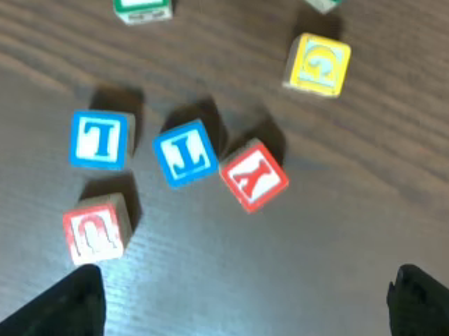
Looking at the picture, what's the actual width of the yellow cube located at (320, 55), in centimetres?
Somewhere near 3.3 centimetres.
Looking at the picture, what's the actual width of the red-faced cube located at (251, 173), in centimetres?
Probably around 3.0 centimetres.
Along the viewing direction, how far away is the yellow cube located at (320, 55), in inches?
Maybe 10.2 inches.
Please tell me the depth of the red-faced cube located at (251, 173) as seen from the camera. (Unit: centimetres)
Roughly 26.0 centimetres from the viewpoint.
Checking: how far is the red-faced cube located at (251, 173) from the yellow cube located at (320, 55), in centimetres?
Straight line: 7.8 centimetres.
